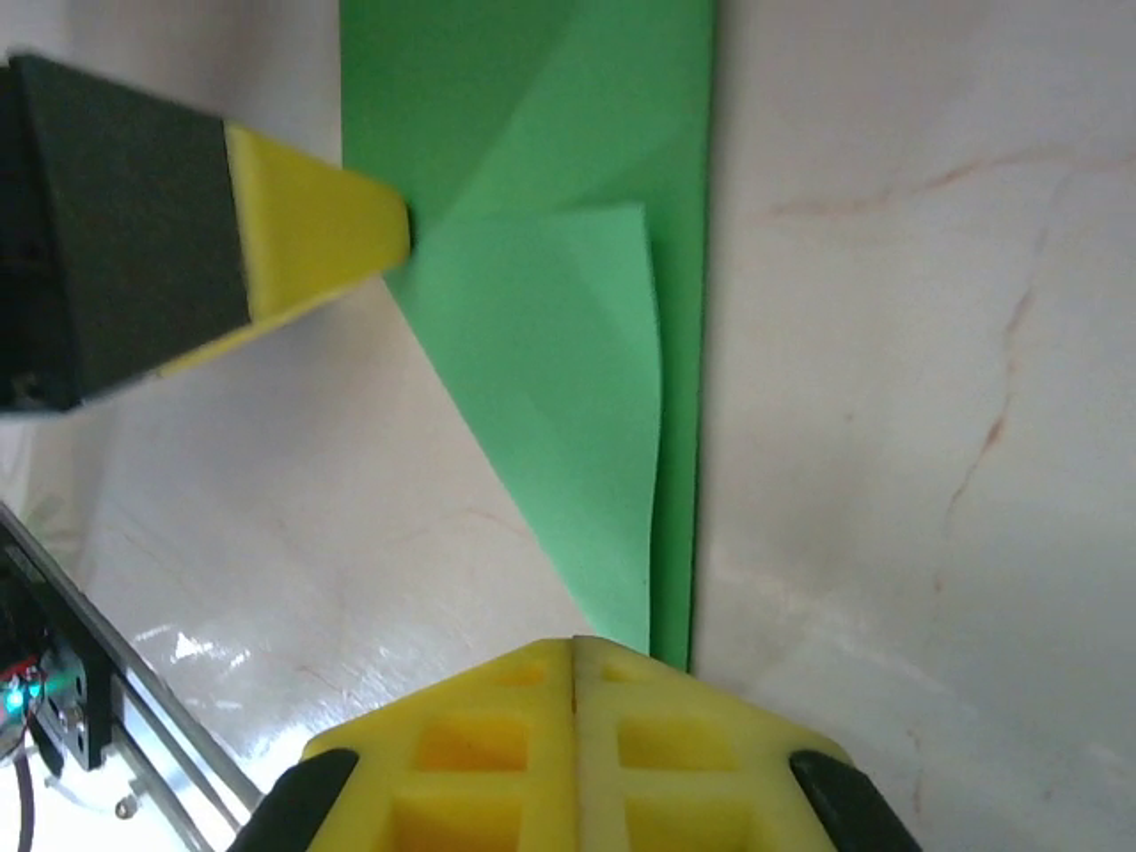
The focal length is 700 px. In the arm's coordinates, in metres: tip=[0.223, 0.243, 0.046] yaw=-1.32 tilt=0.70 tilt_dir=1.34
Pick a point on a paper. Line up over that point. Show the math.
Paper: at (535, 107)
Where the gripper would land: (698, 591)
Offset right in the picture ≈ -0.035 m
Offset up in the picture ≈ 0.085 m
Picture right, in the arm's axes = (cos(yaw), sin(yaw)) = (cos(-1.32), sin(-1.32)) = (0.248, -0.969)
Picture up, in the arm's axes = (-sin(yaw), cos(yaw)) = (0.969, 0.248)
Move = offset right * picture right + offset up * picture up = -0.035 * (0.248, -0.969) + 0.085 * (0.969, 0.248) = (0.074, 0.055) m
Goal = tip + move = (0.223, 0.243) + (0.074, 0.055) = (0.297, 0.298) m
Distance to move = sqrt(0.074^2 + 0.055^2) = 0.092 m
Lined up to begin with (within 0.02 m)? 0.092 >= 0.02, so no
